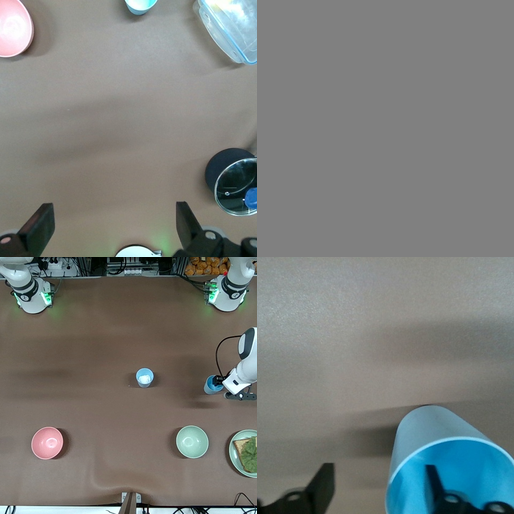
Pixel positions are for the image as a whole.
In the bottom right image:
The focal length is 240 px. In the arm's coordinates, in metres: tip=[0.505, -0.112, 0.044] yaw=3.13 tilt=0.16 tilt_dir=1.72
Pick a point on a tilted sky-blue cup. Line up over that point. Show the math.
Tilted sky-blue cup: at (453, 474)
Going straight down, the gripper lands at: (380, 449)
Offset right in the picture ≈ 0.059 m
Offset up in the picture ≈ -0.010 m
Picture right, in the arm's axes = (cos(yaw), sin(yaw)) = (cos(3.13), sin(3.13)) = (-1.000, 0.012)
Picture up, in the arm's axes = (-sin(yaw), cos(yaw)) = (-0.012, -1.000)
Move = offset right × picture right + offset up × picture up = 0.059 × (-1.000, 0.012) + (-0.010) × (-0.012, -1.000) = (-0.059, 0.011) m
Goal = tip + move = (0.505, -0.112) + (-0.059, 0.011) = (0.446, -0.101) m
Length of the move = √((-0.059)² + 0.011²) = 0.060 m
Lined up before the move (within 0.02 m)? 0.060 ≥ 0.02, so no
